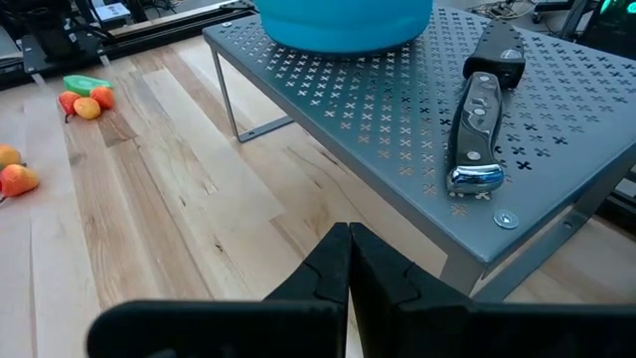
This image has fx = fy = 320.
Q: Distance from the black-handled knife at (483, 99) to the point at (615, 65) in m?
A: About 0.13 m, straight-line.
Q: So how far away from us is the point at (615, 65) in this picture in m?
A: Its depth is about 0.22 m.
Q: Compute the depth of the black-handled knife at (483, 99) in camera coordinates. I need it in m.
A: I'd say 0.17 m.
